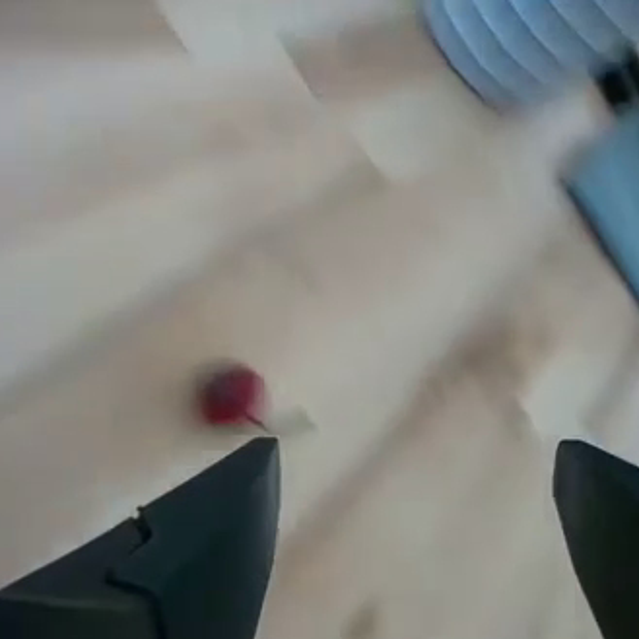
Distance the end effector must still advance to draw level with the berry at pixel [234, 397] in millimetres? Number only.
100

Is the arm lined up on the berry at pixel [234, 397], give or take 30 millimetres?
No.

